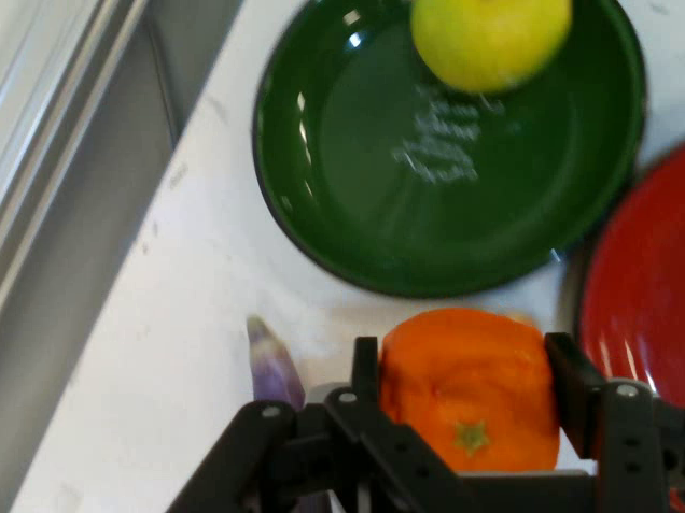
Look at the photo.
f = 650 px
### Need depth of the orange toy fruit at (472, 390) from the camera. Tell me briefly.
Looks like 161 mm.

### Estimate, in the real 3D scene, the distance from pixel (237, 59) to the orange toy fruit at (472, 390). Tell me briefly.
Somewhere around 352 mm.

### What depth does the camera see pixel (245, 198) at? Answer in a sentence.
Pixel (245, 198) sits about 436 mm away.

### Can you measure pixel (567, 212) to pixel (245, 198)? Answer in a sentence.
My estimate is 204 mm.

